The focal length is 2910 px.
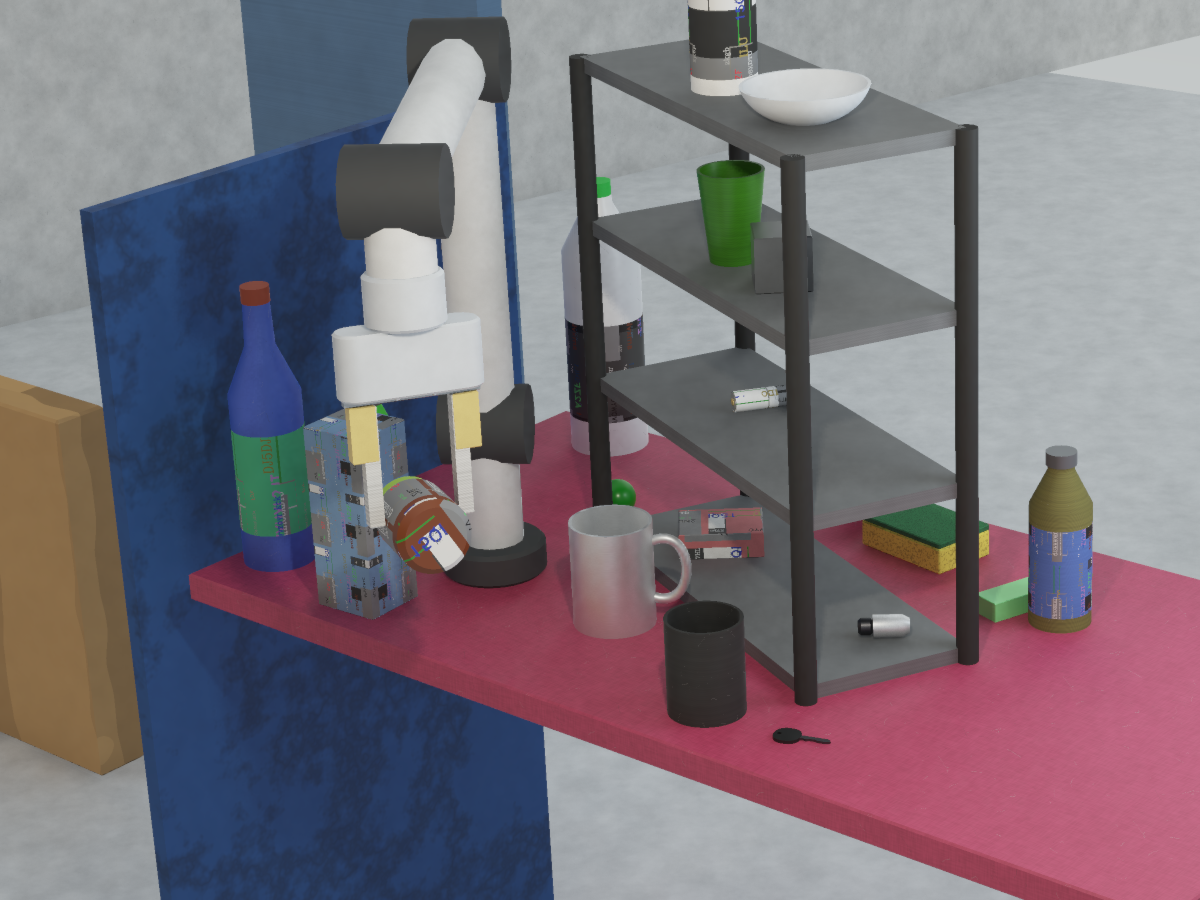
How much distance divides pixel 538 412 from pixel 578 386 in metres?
2.349

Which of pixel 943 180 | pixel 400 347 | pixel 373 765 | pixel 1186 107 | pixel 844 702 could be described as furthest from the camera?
pixel 1186 107

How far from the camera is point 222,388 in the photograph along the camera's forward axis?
312.1 centimetres

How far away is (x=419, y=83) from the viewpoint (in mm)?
2660

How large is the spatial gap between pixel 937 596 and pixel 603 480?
37.9cm

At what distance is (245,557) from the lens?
304.1 cm

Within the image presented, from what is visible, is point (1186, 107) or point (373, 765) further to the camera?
point (1186, 107)

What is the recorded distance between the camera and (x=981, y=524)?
9.724ft

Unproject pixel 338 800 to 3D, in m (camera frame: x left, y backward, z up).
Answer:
(0.305, -3.394, -0.409)

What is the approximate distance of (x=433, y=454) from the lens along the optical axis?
3394 mm

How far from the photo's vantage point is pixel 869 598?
9.364 ft

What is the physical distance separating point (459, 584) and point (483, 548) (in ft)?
0.148

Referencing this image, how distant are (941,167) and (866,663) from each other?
4489 millimetres

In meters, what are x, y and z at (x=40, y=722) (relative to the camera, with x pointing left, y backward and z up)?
(0.835, -4.338, -0.407)

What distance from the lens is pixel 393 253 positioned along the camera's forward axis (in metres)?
2.485

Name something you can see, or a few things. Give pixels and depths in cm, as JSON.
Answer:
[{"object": "block", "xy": [1004, 601], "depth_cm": 282.1}, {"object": "box", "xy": [340, 521], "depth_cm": 288.2}]

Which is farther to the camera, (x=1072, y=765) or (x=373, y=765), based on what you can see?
(x=373, y=765)

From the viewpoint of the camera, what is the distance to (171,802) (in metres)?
3.191
